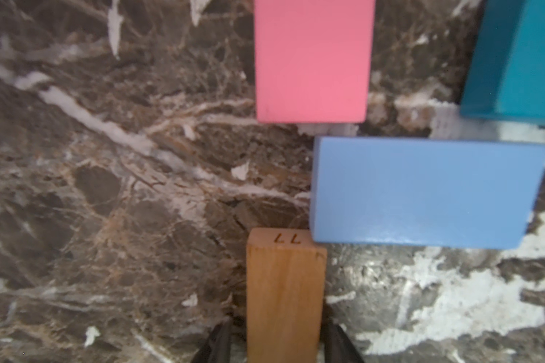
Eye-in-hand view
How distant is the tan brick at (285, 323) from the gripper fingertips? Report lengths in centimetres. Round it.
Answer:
My estimate: 2 centimetres.
